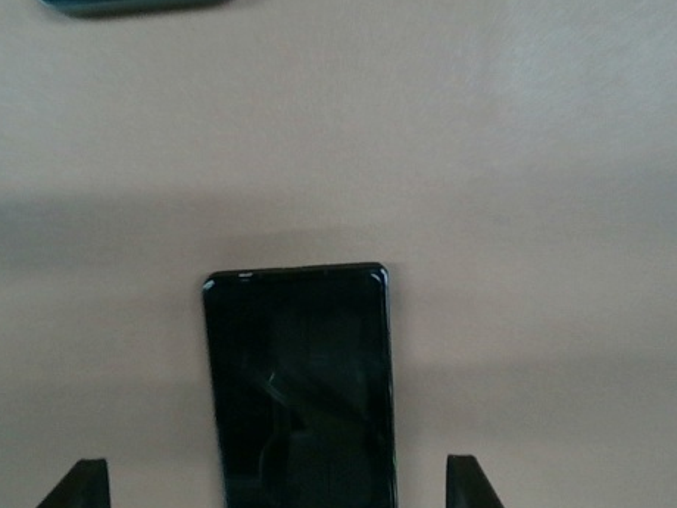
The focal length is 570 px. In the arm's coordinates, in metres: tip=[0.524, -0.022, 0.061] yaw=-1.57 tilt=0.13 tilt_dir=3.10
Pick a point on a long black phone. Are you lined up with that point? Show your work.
Long black phone: at (303, 430)
Spot straight below the gripper: (291, 377)
Gap right in the picture ≈ 0.005 m
Gap up in the picture ≈ -0.023 m
Picture right, in the arm's axes = (cos(yaw), sin(yaw)) = (cos(-1.57), sin(-1.57)) = (0.001, -1.000)
Picture up, in the arm's axes = (-sin(yaw), cos(yaw)) = (1.000, 0.001)
Move = gap right · picture right + gap up · picture up = 0.005 · (0.001, -1.000) + (-0.023) · (1.000, 0.001) = (-0.023, -0.005) m
Target = tip + move = (0.524, -0.022) + (-0.023, -0.005) = (0.501, -0.027) m
Length of the move = √((-0.023)² + (-0.005)²) = 0.024 m
Lined up (within 0.02 m)? 0.024 ≥ 0.02, so no
